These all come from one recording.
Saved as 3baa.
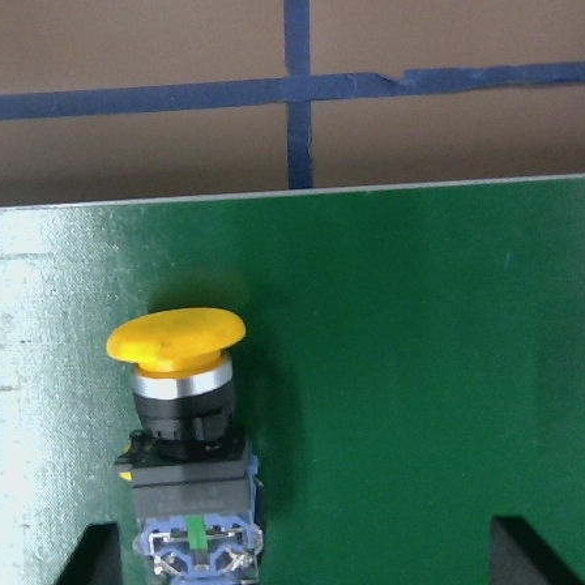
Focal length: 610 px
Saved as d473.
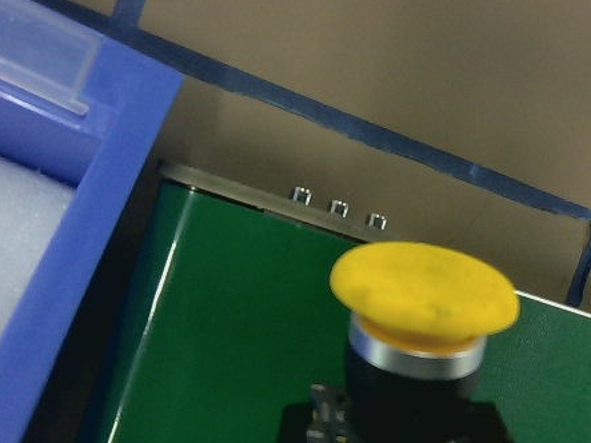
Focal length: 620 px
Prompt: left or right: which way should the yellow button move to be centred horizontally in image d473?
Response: left

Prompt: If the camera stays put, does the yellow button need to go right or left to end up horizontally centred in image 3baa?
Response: right

